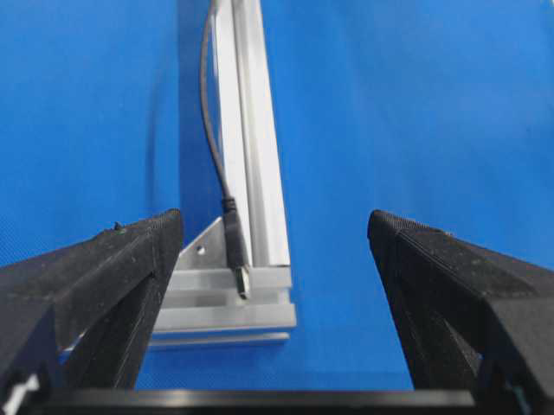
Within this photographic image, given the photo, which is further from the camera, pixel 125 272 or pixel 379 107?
pixel 379 107

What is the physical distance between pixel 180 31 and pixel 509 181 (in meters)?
0.244

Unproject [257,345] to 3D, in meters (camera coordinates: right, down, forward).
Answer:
(-0.005, 0.071, 0.277)

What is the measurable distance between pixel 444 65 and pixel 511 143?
0.253 feet

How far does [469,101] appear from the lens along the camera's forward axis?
0.392m

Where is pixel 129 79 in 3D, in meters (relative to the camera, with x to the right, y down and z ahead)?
(-0.088, -0.080, 0.352)

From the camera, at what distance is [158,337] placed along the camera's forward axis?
0.852ft

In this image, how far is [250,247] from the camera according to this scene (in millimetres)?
279

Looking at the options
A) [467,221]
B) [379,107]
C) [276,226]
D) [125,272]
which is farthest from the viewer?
[379,107]

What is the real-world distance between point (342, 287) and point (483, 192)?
0.122 metres

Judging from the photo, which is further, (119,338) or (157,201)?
(157,201)

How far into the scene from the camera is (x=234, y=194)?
0.940ft

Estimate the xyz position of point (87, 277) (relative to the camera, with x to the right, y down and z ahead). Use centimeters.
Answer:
(-3.0, 1.2, 9.1)

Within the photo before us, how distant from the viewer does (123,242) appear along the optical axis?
0.113 metres

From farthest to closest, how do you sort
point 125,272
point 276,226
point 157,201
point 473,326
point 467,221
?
1. point 467,221
2. point 157,201
3. point 276,226
4. point 125,272
5. point 473,326

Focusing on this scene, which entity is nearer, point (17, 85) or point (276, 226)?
point (276, 226)

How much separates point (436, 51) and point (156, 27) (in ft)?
0.680

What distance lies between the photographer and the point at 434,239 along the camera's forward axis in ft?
0.389

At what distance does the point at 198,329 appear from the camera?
25.8 cm

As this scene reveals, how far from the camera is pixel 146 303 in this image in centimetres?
13.0

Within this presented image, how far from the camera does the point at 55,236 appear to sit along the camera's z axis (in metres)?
0.289

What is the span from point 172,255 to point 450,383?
0.253 ft

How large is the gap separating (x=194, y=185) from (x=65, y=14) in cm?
16.1
